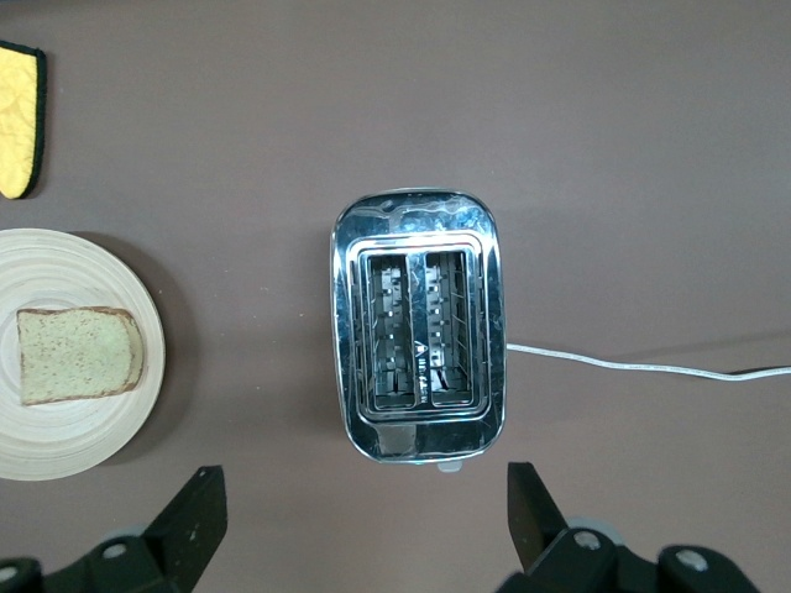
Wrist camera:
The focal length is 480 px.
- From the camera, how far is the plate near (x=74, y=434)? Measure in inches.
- Around 23.4 inches.
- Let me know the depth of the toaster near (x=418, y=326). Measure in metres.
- It's about 0.433 metres away.
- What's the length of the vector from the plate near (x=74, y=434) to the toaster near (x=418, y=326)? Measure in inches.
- 18.8 inches
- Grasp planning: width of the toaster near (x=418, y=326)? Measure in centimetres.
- Roughly 15.6 centimetres.
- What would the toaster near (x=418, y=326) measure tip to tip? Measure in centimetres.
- Estimated 24.9 centimetres.
